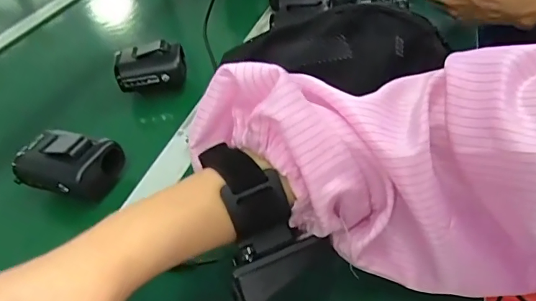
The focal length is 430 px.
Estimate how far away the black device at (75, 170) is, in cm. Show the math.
Edges: (17, 153), (119, 178)
Physical size ≈ 10.7 cm
Size in pixels = √((119 − 17)² + (178 − 153)²) = 105 px
Distance from the camera = focal length × physical size / size in pixels = 430 × 10.7 / 105 = 43.8 cm
